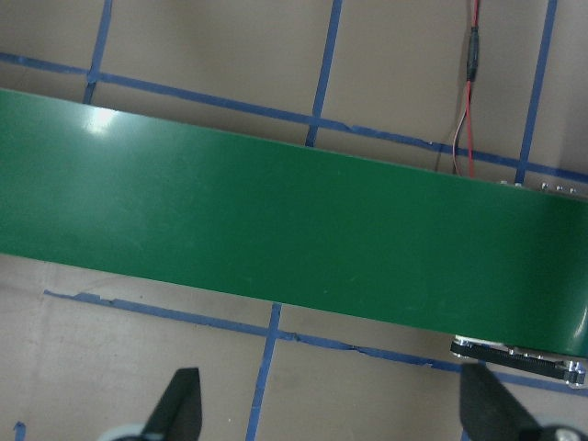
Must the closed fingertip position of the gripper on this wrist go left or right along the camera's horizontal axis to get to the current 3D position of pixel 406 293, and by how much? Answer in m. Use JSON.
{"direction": "right", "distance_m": 0.092}

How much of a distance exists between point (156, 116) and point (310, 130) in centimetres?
16.6

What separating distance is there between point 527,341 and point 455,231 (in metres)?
0.126

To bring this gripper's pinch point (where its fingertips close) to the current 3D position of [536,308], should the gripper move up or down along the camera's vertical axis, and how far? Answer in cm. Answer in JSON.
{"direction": "down", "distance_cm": 2.6}

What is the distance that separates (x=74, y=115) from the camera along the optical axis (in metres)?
0.386

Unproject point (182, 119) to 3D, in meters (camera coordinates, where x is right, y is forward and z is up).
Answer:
(-0.122, 0.459, 0.108)

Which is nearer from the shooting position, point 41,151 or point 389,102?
point 41,151

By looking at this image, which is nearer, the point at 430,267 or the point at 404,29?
the point at 430,267

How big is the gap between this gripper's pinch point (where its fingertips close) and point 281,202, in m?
0.248

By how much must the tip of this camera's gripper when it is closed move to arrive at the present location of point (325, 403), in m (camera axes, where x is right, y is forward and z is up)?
(0.021, 0.317, -0.147)

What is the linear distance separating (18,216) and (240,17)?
296 millimetres

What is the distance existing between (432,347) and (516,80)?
31.2cm

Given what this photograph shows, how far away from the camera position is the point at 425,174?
399 mm

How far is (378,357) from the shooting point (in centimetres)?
47.7

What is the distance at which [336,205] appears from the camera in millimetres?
397

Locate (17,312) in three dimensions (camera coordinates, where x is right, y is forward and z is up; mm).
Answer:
(-301, 461, -100)

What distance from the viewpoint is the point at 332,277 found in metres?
0.398

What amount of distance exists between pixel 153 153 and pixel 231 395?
0.900 feet

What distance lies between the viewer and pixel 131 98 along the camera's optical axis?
0.456 meters

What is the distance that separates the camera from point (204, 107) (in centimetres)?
45.9

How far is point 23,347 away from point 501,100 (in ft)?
1.933

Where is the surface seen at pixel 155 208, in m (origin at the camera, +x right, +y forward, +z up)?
(-0.128, 0.391, 0.011)

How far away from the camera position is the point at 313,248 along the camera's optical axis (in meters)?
0.397

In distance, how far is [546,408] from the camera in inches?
19.17

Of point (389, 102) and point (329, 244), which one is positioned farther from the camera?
point (389, 102)
